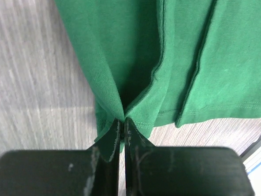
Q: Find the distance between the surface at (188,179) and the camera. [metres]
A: 0.031 m
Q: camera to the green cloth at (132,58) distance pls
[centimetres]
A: 13.2 cm
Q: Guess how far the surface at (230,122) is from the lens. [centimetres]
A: 24.3 cm
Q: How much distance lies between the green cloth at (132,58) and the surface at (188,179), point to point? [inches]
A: 4.4 in
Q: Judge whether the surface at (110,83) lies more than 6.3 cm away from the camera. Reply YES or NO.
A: YES
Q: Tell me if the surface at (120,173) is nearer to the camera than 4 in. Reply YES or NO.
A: YES
